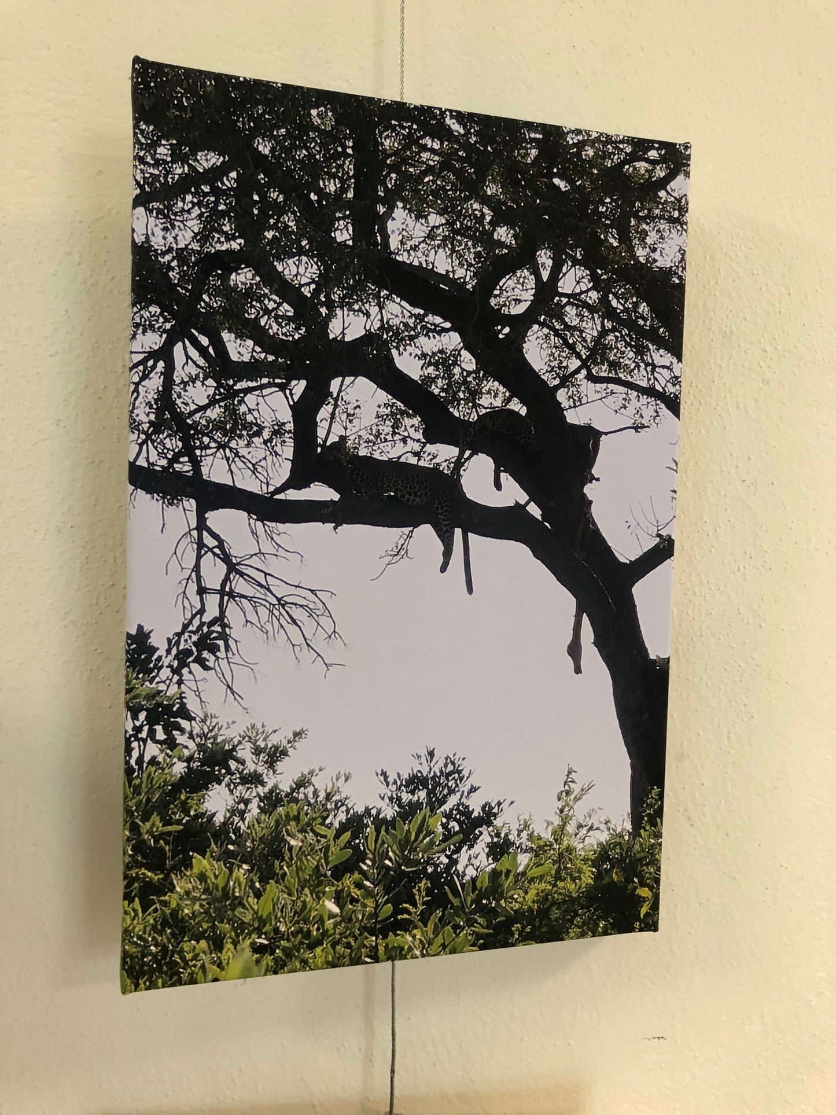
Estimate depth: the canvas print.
84.6 cm
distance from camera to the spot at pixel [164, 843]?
80.3 cm
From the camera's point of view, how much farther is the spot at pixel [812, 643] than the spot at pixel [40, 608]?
17.0 cm
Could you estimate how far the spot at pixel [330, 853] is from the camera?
84.0 cm
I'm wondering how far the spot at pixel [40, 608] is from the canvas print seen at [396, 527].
25.4 cm
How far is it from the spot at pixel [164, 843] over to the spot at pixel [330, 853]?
11.6 cm
